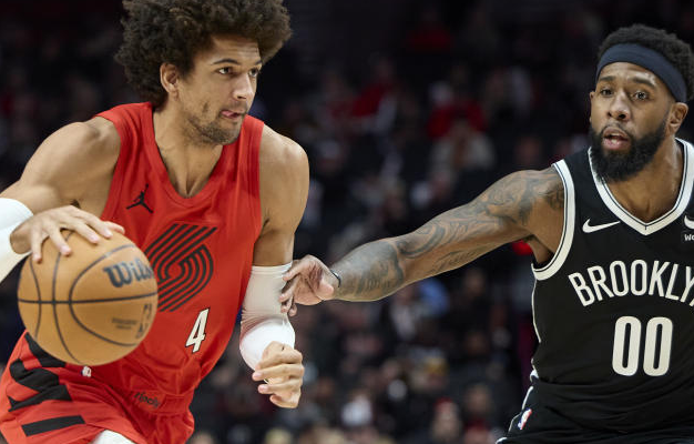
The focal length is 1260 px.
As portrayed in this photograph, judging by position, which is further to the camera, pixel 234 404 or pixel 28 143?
pixel 28 143

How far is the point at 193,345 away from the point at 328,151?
9.92 m

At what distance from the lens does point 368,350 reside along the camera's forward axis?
12215 mm

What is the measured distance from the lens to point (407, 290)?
487 inches

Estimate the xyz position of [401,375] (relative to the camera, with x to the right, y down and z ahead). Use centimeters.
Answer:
(51, 141, 1160)

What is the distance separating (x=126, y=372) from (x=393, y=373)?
7372 millimetres

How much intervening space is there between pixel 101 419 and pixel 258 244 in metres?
0.84

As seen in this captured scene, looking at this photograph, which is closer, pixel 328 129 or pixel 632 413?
pixel 632 413

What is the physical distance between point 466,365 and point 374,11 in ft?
25.8

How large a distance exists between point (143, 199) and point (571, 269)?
5.18 ft

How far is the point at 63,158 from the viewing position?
4.11 metres

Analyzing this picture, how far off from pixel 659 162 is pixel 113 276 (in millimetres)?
2102

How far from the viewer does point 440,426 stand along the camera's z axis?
1084 centimetres

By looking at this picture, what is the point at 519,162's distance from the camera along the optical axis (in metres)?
13.3

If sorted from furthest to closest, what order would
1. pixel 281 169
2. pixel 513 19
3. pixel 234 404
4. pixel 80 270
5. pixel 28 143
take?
pixel 513 19
pixel 28 143
pixel 234 404
pixel 281 169
pixel 80 270

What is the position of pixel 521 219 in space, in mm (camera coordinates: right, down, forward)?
(643, -10, 4649)

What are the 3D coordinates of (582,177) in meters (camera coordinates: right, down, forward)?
(0.88, -0.17, 4.72)

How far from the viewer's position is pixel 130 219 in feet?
14.0

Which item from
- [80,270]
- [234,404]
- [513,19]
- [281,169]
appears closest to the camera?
[80,270]

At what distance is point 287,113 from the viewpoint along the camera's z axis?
14654 millimetres

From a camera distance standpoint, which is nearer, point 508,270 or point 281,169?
point 281,169

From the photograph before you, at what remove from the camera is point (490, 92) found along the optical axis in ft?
49.2

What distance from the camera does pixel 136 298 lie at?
3743mm
